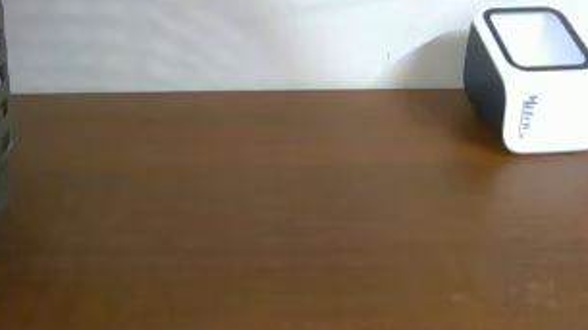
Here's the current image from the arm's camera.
(1) Which is nearer to us in this shot, the surface at 353,72 or the surface at 581,41?
Solution: the surface at 581,41
(2) I want the one farther from the camera, the surface at 347,89 or the scanner seen at 540,80.
Solution: the surface at 347,89
(3) If I'm looking through this camera, how far away is the surface at 454,126?
Solution: 56.4cm
(4) depth of the surface at 51,180
Solution: 47.6cm
(5) Taking 16cm as the threshold, is the surface at 369,319 beyond it from the camera? Yes or no?
Solution: yes
